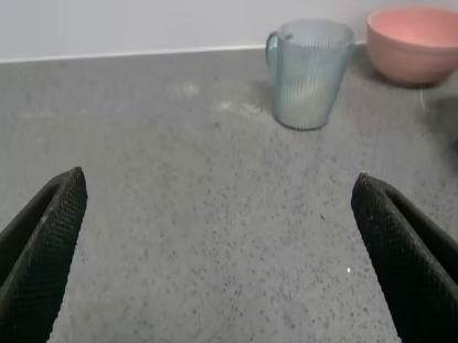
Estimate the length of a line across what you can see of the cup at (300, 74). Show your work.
True size ≈ 8.5 cm
Edge pixels: (269, 74), (343, 74)
Size in pixels = 343 - 269 = 74 px
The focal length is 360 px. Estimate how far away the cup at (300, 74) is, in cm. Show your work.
Depth = focal length * true size / size in pixels = 360 * 8.5 / 74 = 41.4 cm
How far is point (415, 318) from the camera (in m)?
0.086
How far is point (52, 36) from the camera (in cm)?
63.0
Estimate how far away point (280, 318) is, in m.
0.276
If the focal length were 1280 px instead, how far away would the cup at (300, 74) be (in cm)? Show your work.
Depth = focal length * true size / size in pixels = 1280 * 8.5 / 74 = 147.0 cm
